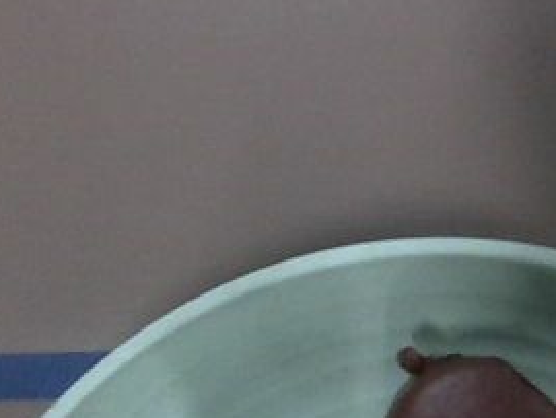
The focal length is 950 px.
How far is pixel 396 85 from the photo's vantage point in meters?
0.207

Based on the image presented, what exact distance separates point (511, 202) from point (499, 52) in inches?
1.29

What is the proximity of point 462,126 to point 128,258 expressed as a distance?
77 millimetres

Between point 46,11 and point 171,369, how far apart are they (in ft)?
0.281

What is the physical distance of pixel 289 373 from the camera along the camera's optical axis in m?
0.193

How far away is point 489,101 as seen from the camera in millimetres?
204

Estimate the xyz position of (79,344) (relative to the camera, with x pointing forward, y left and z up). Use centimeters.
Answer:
(20.7, 4.2, -2.9)

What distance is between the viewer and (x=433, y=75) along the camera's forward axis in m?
0.206

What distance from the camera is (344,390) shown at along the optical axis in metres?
0.194

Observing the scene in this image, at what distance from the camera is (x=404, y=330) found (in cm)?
19.0

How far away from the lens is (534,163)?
201mm

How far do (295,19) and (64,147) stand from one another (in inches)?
2.24

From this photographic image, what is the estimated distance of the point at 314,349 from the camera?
0.627ft

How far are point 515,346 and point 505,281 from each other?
0.016 metres

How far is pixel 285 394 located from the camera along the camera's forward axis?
0.637 feet

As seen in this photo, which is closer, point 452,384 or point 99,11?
point 452,384

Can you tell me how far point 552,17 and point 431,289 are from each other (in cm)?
6.8

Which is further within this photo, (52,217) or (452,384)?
(52,217)

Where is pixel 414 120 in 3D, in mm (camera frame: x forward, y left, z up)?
(205, -30, 19)

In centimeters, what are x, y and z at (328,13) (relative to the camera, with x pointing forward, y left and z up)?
(21.1, -1.1, 4.2)

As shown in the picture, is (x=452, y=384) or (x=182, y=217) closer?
(x=452, y=384)
